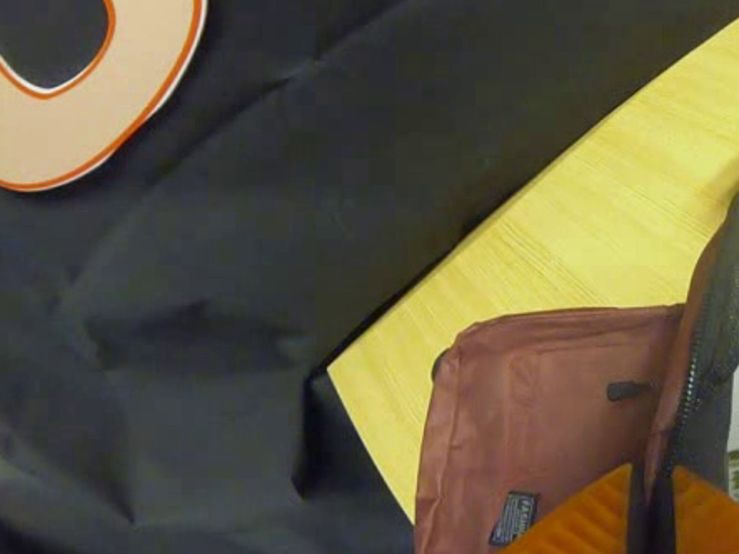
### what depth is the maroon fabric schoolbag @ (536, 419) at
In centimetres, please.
38.0 cm

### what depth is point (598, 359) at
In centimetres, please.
37.6 cm

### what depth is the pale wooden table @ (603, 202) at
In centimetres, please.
55.1 cm

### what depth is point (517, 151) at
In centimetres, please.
57.4 cm

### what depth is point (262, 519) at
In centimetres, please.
53.5 cm

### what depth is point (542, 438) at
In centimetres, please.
37.1 cm

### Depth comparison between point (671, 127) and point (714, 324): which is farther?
point (671, 127)

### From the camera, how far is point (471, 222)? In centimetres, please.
63.3 cm

